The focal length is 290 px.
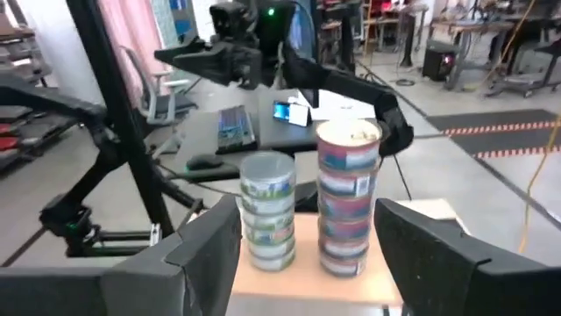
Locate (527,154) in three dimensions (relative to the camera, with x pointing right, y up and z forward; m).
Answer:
(2.191, 0.053, 2.534)

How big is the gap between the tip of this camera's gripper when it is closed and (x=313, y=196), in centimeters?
53.9

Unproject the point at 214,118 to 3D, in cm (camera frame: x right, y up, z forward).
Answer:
(-33.0, 19.3, 134.6)

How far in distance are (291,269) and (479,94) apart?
14.818ft

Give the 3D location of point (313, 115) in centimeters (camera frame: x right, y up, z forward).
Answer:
(11.3, 17.2, 110.3)

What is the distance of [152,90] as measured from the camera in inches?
106.37

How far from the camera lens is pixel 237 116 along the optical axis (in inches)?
51.06

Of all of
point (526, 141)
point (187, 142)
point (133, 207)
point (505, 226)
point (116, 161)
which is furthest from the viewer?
point (526, 141)

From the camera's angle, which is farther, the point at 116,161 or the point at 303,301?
the point at 116,161

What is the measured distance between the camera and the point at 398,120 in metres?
0.558

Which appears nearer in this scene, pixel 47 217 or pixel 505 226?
pixel 47 217

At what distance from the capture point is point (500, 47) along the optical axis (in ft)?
12.672

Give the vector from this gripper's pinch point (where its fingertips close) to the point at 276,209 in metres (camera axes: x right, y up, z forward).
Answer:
(-0.022, -0.054, 0.310)

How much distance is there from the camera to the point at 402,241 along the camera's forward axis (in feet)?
0.283

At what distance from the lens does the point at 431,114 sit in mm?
3480

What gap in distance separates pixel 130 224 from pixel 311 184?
1.904 metres

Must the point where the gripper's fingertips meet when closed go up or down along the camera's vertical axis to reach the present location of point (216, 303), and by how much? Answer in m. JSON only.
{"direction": "down", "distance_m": 0.022}

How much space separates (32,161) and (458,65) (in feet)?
18.249

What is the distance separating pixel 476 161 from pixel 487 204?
627 millimetres

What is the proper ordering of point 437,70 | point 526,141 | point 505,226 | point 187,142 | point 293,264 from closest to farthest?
point 293,264 < point 187,142 < point 505,226 < point 526,141 < point 437,70

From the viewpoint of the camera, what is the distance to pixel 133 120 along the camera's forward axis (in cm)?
55.2

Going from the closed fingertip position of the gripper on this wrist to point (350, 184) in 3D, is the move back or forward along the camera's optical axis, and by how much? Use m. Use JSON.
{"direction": "forward", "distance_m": 0.267}

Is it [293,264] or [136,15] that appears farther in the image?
[136,15]

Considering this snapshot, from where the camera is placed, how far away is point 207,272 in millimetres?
72

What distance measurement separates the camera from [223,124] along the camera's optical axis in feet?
4.086

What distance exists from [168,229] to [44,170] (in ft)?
10.153
